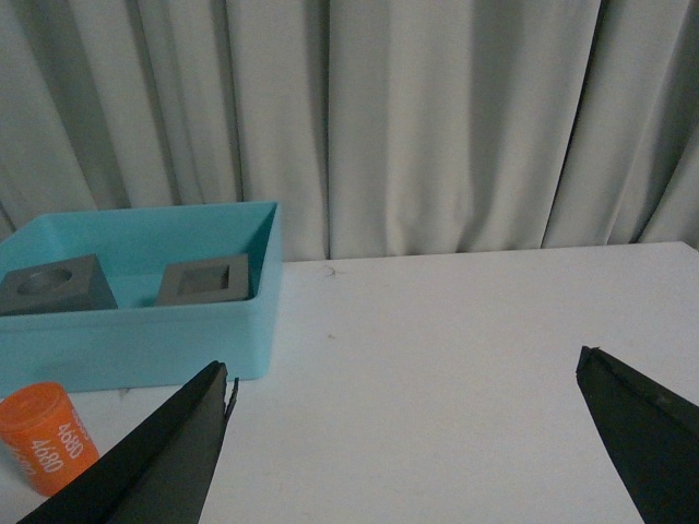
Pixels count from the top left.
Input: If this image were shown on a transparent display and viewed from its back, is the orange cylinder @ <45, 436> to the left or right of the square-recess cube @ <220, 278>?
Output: right
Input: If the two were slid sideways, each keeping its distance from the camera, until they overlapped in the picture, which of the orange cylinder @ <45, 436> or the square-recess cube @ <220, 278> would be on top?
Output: the orange cylinder
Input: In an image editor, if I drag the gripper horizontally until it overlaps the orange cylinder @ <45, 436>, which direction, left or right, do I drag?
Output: left
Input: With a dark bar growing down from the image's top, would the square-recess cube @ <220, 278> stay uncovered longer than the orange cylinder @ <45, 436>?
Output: no
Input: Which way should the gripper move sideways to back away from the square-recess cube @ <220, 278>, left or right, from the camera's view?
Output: right
